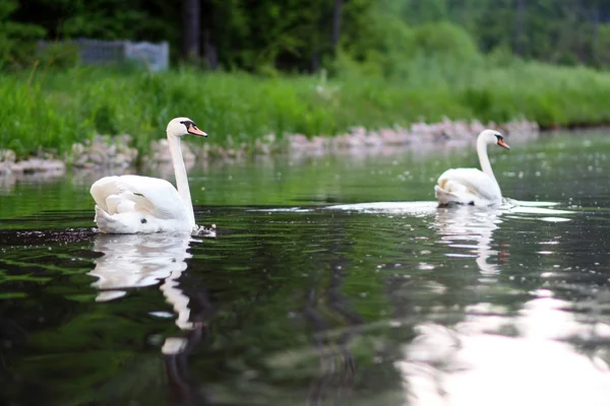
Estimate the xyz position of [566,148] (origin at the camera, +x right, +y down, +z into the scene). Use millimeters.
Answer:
(6107, -1269, 43353)

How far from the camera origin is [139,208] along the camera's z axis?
15.0 metres

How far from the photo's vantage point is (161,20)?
56778 millimetres

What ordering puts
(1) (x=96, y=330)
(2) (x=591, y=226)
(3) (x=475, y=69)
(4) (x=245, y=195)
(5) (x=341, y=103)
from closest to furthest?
(1) (x=96, y=330)
(2) (x=591, y=226)
(4) (x=245, y=195)
(5) (x=341, y=103)
(3) (x=475, y=69)

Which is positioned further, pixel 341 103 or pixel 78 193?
pixel 341 103

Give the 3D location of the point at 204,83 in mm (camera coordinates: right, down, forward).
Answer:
(-2159, -2576, 40066)

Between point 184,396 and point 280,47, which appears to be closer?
point 184,396

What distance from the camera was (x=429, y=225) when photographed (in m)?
16.5

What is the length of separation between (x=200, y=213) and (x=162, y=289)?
25.1 ft

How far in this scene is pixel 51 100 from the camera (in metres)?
31.4

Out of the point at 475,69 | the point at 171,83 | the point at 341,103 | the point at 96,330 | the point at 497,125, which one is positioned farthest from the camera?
the point at 475,69

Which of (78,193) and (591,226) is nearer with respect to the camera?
(591,226)

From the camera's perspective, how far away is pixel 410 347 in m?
8.33

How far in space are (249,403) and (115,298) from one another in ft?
11.3

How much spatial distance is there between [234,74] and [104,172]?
19.2 meters

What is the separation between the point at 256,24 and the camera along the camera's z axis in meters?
59.1

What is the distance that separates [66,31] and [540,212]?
32748mm

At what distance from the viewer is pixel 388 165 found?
107 feet

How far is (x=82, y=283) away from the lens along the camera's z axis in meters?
11.1

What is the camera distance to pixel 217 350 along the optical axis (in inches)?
322

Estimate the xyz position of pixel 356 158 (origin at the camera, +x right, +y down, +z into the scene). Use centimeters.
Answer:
(101, -87, 3671)

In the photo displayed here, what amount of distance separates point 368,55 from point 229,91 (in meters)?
38.5

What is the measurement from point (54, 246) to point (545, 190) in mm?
10973
